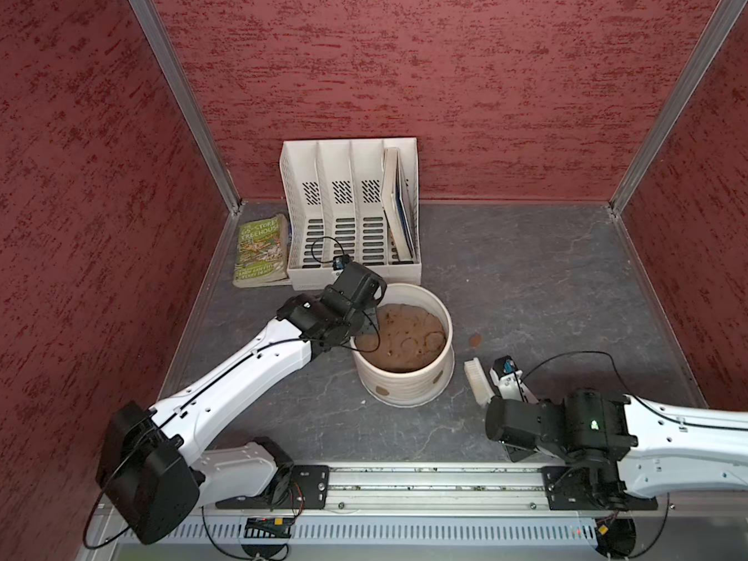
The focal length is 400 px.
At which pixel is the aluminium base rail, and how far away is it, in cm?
(353, 491), 76.4 cm
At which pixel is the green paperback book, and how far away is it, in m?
(260, 260), 1.048 m
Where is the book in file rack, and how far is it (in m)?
(399, 193), 0.906 m
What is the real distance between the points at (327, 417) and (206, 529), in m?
0.268
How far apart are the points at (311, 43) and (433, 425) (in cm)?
86.5
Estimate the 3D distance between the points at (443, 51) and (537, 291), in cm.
63.1
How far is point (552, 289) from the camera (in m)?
1.051
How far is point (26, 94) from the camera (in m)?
0.591
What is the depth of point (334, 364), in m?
0.913
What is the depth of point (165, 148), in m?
0.932
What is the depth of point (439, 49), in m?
0.901
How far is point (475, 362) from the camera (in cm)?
79.1
